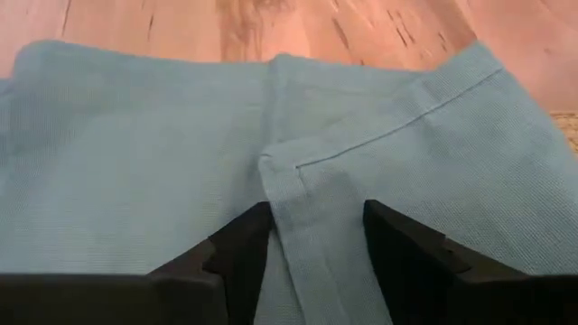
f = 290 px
Please tell me the depth of point x=470, y=115 as seen from the camera. Answer in mm. Tell me briefly. -> 121 mm.
How far apart, point to point, are point x=428, y=133 and point x=113, y=189, in mm? Answer in a sentence. -> It comes to 128 mm.
I need the actual distance from point x=352, y=134 to point x=303, y=219, not the on-screen one. Answer in mm. Answer in a sentence. -> My estimate is 41 mm.
Is point x=543, y=97 out past 100 mm from the camera? Write 1 for yes and 0 for no. -> 1
What is the distance between point x=470, y=115 and point x=543, y=97, measured point to point, in mm? Answer in a sentence. -> That's roughly 37 mm.
Please tell me the depth of point x=463, y=25 as seen from the camera. Answer in mm. Tell me briefly. -> 148 mm from the camera.
How far from the camera would you say point x=303, y=219 is, in mm? Answer in a sentence. -> That's 109 mm.
Say the depth of point x=352, y=134. Answer in mm. Answer in a sentence. -> It's 122 mm away.
